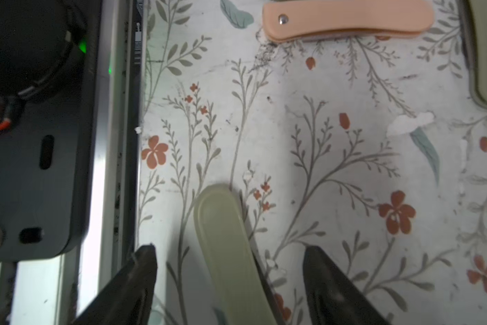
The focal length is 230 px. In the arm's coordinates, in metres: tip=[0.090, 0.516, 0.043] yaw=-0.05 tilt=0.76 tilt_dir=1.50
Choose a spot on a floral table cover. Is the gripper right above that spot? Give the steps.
Floral table cover: at (351, 142)
Where the gripper would land: (229, 253)
Error right in the picture ≈ 0.067 m
Error up in the picture ≈ 0.051 m
Picture right, in the arm's axes = (cos(yaw), sin(yaw)) = (cos(-0.05), sin(-0.05)) = (0.999, -0.050)
Picture up, in the arm's axes = (-sin(yaw), cos(yaw)) = (0.050, 0.999)
Move = error right * picture right + error up * picture up = 0.067 * (0.999, -0.050) + 0.051 * (0.050, 0.999) = (0.069, 0.048) m
Target = tip + move = (0.090, 0.516) + (0.069, 0.048) = (0.159, 0.564) m
Length of the move = sqrt(0.069^2 + 0.048^2) = 0.084 m
Lined up (within 0.02 m)? 0.084 >= 0.02, so no
